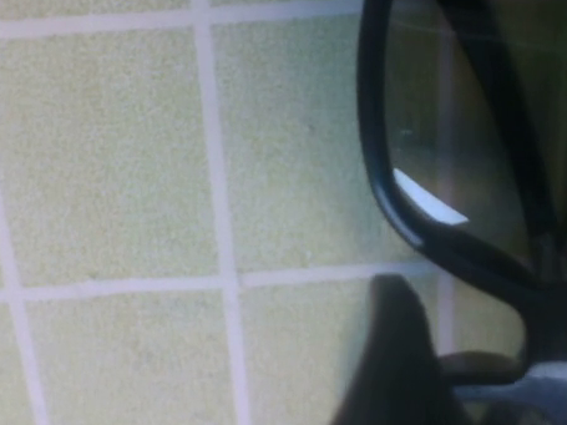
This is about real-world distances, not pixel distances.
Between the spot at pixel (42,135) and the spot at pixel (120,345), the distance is five centimetres.
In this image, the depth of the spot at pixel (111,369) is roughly sixteen centimetres.
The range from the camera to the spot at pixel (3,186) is fifteen centimetres.
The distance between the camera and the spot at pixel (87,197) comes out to fifteen centimetres.
